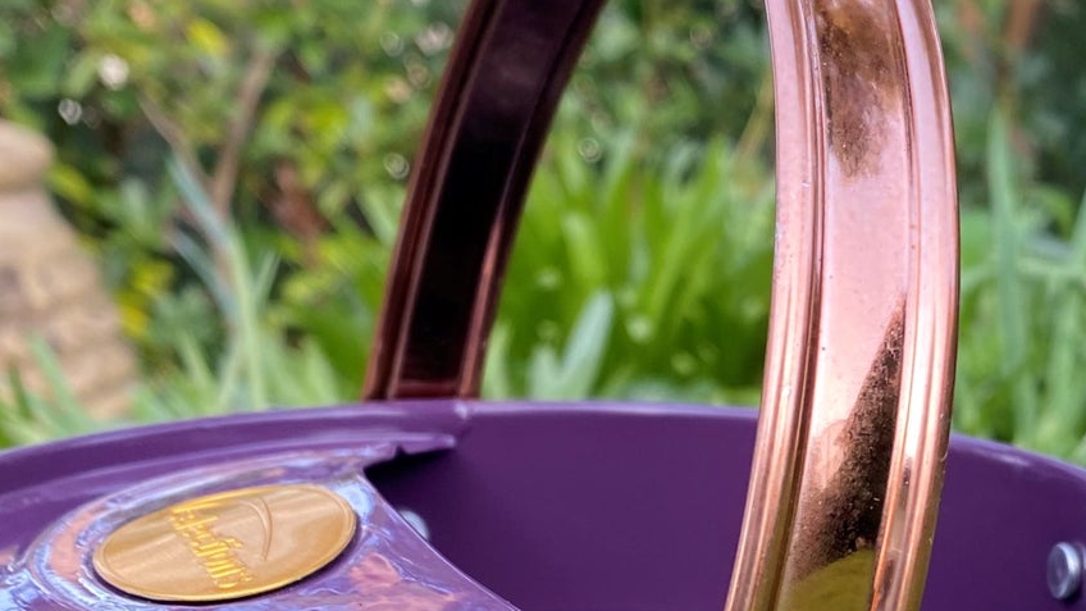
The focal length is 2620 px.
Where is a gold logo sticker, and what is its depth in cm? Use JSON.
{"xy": [227, 545], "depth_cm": 38.4}
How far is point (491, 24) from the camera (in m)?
0.470
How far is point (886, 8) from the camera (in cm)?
32.8
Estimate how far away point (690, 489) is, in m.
0.490
